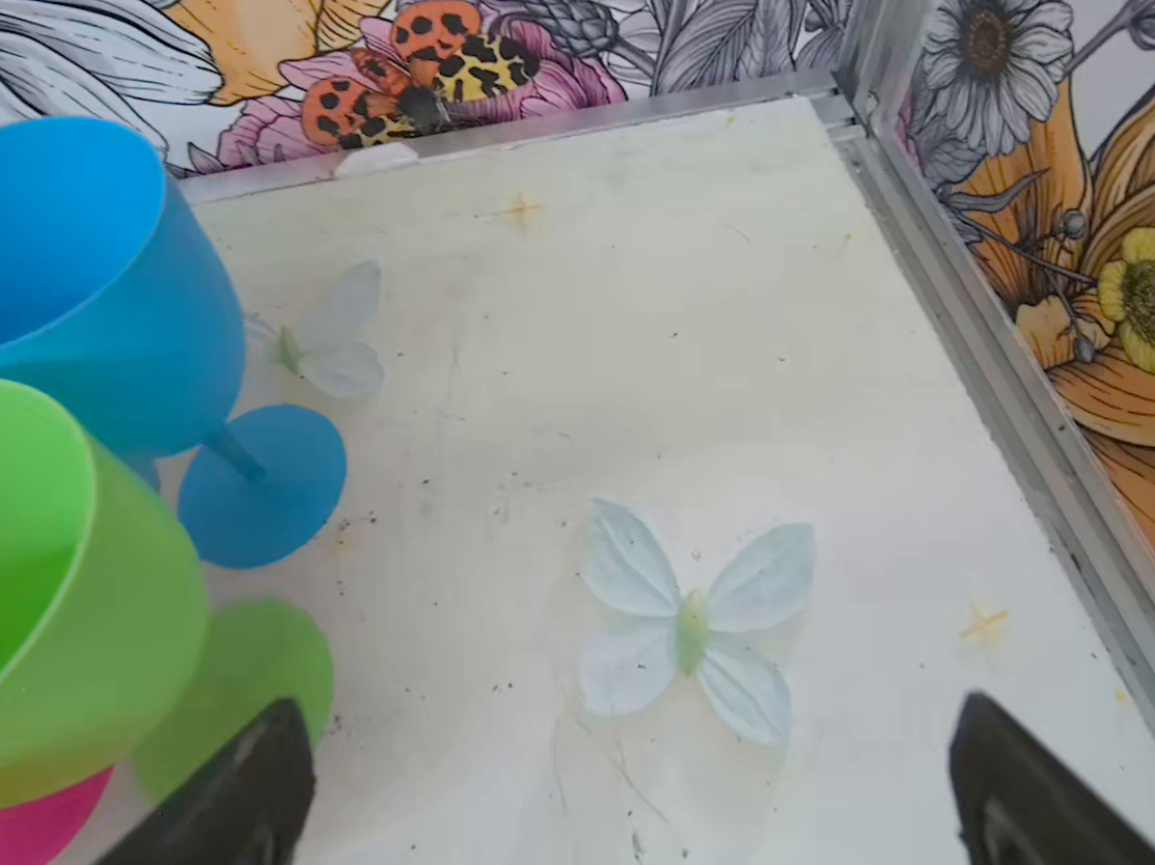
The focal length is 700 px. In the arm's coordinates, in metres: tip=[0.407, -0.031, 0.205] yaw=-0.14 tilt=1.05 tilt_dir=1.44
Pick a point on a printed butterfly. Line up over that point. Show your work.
Printed butterfly: pixel (672, 636)
Going straight down, the gripper lands at: (629, 796)
Offset right in the image ≈ 0.019 m
Offset up in the image ≈ 0.053 m
Image right, in the arm's axes = (cos(yaw), sin(yaw)) = (cos(-0.14), sin(-0.14)) = (0.990, -0.140)
Image up, in the arm's axes = (-sin(yaw), cos(yaw)) = (0.140, 0.990)
Move = offset right × image right + offset up × image up = 0.019 × (0.990, -0.140) + 0.053 × (0.140, 0.990) = (0.026, 0.050) m
New position = tip + move = (0.407, -0.031) + (0.026, 0.050) = (0.433, 0.019) m
Length of the move = √(0.026² + 0.050²) = 0.056 m
Already lined up (within 0.02 m)? 0.056 ≥ 0.02, so no
